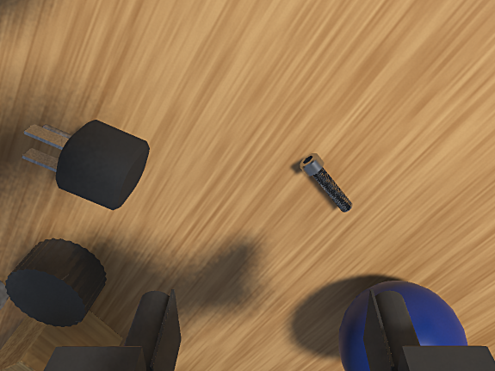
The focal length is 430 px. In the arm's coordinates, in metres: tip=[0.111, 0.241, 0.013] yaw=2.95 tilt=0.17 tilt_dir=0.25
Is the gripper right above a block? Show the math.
Block: at (45, 337)
Going straight down, the gripper lands at: (300, 168)
Error right in the picture ≈ -0.134 m
Error up in the picture ≈ -0.106 m
Picture right, in the arm's axes = (cos(yaw), sin(yaw)) = (cos(2.95), sin(2.95)) = (-0.982, 0.190)
Picture up, in the arm's axes = (-sin(yaw), cos(yaw)) = (-0.190, -0.982)
Move = error right × picture right + error up × picture up = -0.134 × (-0.982, 0.190) + (-0.106) × (-0.190, -0.982) = (0.152, 0.079) m
Goal = tip + move = (0.111, 0.241) + (0.152, 0.079) = (0.263, 0.320) m
Distance to move = √(0.152² + 0.079²) = 0.171 m
Lined up (within 0.02 m)? 0.171 ≥ 0.02, so no
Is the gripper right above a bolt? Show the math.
Bolt: at (324, 180)
Going straight down, the gripper lands at: (300, 168)
Error right in the picture ≈ 0.011 m
Error up in the picture ≈ 0.000 m
Picture right, in the arm's axes = (cos(yaw), sin(yaw)) = (cos(2.95), sin(2.95)) = (-0.982, 0.190)
Picture up, in the arm's axes = (-sin(yaw), cos(yaw)) = (-0.190, -0.982)
Move = error right × picture right + error up × picture up = 0.011 × (-0.982, 0.190) + 0.000 × (-0.190, -0.982) = (-0.011, 0.002) m
Goal = tip + move = (0.111, 0.241) + (-0.011, 0.002) = (0.100, 0.243) m
Distance to move = √((-0.011)² + 0.002²) = 0.011 m
Lined up (within 0.02 m)? 0.011 < 0.02, so yes
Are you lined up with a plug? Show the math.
Plug: at (93, 161)
Going straight down, the gripper lands at: (300, 168)
Error right in the picture ≈ -0.079 m
Error up in the picture ≈ 0.014 m
Picture right, in the arm's axes = (cos(yaw), sin(yaw)) = (cos(2.95), sin(2.95)) = (-0.982, 0.190)
Picture up, in the arm's axes = (-sin(yaw), cos(yaw)) = (-0.190, -0.982)
Move = error right × picture right + error up × picture up = -0.079 × (-0.982, 0.190) + 0.014 × (-0.190, -0.982) = (0.075, -0.029) m
Goal = tip + move = (0.111, 0.241) + (0.075, -0.029) = (0.186, 0.212) m
Distance to move = √(0.075² + (-0.029)²) = 0.080 m
Lined up (within 0.02 m)? 0.080 ≥ 0.02, so no
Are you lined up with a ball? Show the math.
Ball: at (423, 313)
Going straight down, the gripper lands at: (300, 168)
Error right in the picture ≈ 0.056 m
Error up in the picture ≈ -0.044 m
Picture right, in the arm's axes = (cos(yaw), sin(yaw)) = (cos(2.95), sin(2.95)) = (-0.982, 0.190)
Picture up, in the arm's axes = (-sin(yaw), cos(yaw)) = (-0.190, -0.982)
Move = error right × picture right + error up × picture up = 0.056 × (-0.982, 0.190) + (-0.044) × (-0.190, -0.982) = (-0.047, 0.054) m
Goal = tip + move = (0.111, 0.241) + (-0.047, 0.054) = (0.064, 0.295) m
Distance to move = √((-0.047)² + 0.054²) = 0.072 m
Lined up (within 0.02 m)? 0.072 ≥ 0.02, so no
